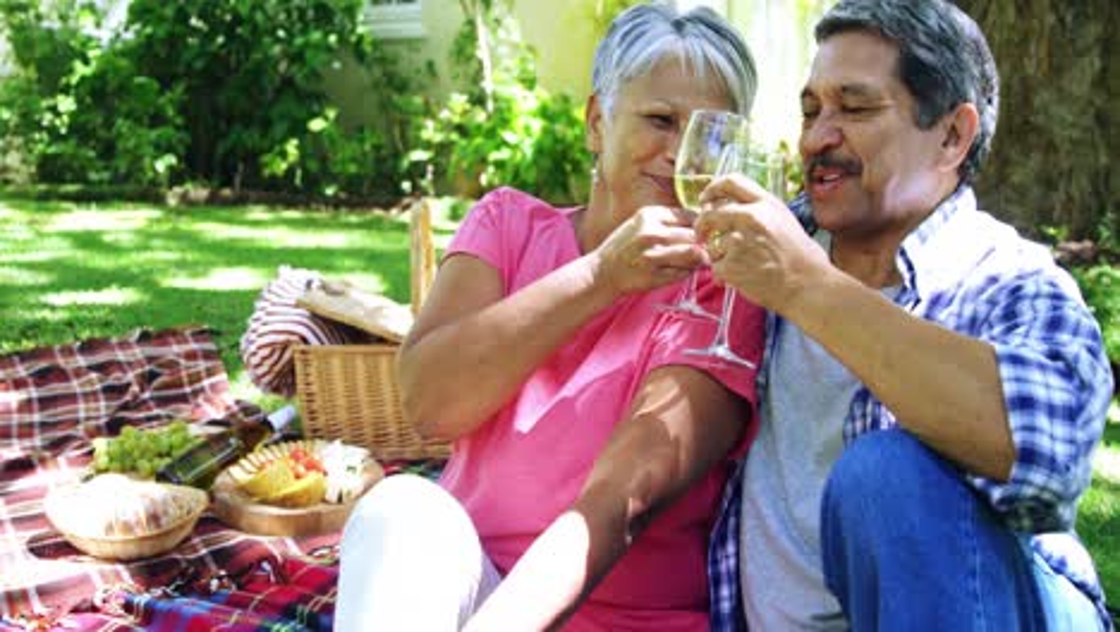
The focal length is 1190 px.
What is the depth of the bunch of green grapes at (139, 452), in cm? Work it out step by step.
Edge pixels: (92, 451), (198, 440)
Actual size ≈ 33.1 cm
Size in pixels = √((198 − 92)² + (451 − 440)²) = 107 px
Depth = focal length × actual size / size in pixels = 1190 × 33.1 / 107 = 368.1 cm
